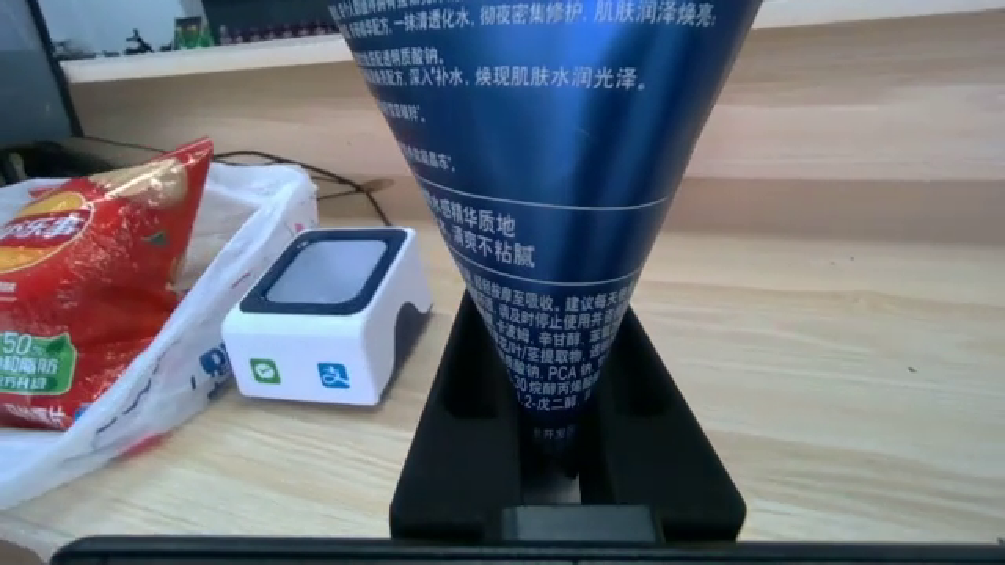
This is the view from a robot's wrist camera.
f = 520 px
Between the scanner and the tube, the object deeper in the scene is the scanner.
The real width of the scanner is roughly 126 mm.
